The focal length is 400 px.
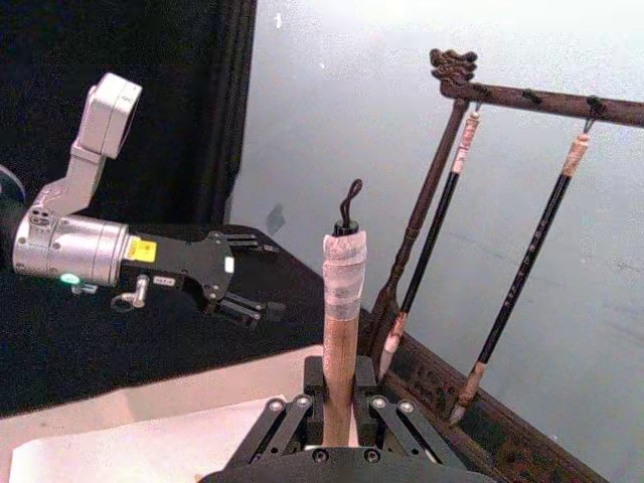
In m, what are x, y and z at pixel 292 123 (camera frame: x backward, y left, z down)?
(-0.813, 0.056, -0.243)

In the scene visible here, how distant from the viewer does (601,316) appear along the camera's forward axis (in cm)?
41.1

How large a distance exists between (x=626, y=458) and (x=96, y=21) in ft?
3.45

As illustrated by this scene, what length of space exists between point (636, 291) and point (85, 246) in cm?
51.0

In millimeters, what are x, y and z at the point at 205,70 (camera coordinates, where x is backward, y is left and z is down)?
(-905, 261, -393)

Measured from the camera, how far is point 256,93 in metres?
0.92

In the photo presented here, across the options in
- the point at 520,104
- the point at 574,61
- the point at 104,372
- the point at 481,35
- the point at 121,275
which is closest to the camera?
the point at 520,104

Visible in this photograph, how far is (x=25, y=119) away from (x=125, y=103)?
2.272 ft

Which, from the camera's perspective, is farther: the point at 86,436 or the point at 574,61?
the point at 574,61

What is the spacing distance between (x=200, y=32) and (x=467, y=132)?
2.517ft

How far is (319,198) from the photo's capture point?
0.76 metres

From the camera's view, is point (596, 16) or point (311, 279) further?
point (311, 279)

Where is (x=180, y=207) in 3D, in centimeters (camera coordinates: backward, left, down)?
(-98.4, 34.5, -8.4)

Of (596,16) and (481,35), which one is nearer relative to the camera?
(596,16)

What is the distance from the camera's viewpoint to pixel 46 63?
0.75m

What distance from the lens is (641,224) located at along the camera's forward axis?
1.256ft

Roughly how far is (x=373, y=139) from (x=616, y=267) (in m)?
0.38

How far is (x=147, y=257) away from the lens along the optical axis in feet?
1.14

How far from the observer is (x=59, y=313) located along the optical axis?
45.9 centimetres

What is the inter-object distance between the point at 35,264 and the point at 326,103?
55.4cm

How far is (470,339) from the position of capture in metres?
0.53

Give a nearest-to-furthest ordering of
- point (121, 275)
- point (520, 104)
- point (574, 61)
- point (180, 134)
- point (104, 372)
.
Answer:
1. point (520, 104)
2. point (121, 275)
3. point (104, 372)
4. point (574, 61)
5. point (180, 134)

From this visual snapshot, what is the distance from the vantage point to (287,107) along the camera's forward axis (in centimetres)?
82.4
